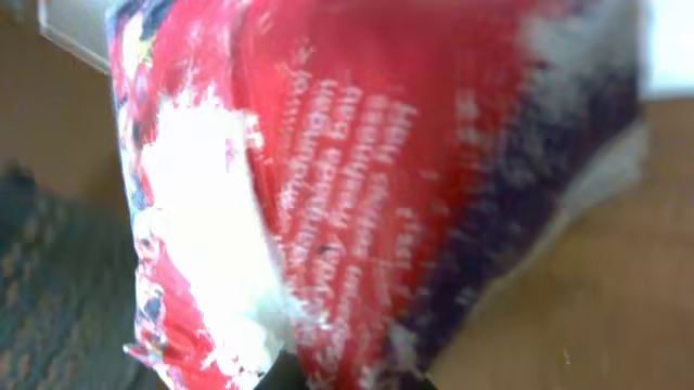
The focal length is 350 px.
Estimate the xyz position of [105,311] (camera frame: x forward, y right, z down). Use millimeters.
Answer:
(451, -309, 152)

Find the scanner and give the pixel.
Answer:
(71,22)

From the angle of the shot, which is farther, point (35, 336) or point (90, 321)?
point (90, 321)

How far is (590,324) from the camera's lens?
21.8 centimetres

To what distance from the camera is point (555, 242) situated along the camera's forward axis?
0.823 ft

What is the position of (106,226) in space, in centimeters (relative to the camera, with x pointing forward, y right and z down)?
(46.2, -31.4, 4.4)

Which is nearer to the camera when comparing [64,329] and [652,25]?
[652,25]

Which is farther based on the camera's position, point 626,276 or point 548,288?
point 548,288

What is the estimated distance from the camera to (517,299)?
251 mm

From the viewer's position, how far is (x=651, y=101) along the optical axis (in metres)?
0.251

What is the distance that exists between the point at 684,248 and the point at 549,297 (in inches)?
3.10

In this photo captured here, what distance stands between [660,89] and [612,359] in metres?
0.190

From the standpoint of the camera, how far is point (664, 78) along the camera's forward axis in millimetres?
244

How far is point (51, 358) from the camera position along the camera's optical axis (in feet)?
1.361

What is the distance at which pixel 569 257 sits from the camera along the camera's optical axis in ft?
0.792

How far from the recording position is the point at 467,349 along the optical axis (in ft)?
0.843

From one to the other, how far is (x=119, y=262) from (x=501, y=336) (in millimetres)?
466

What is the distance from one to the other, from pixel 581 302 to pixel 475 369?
0.084 meters
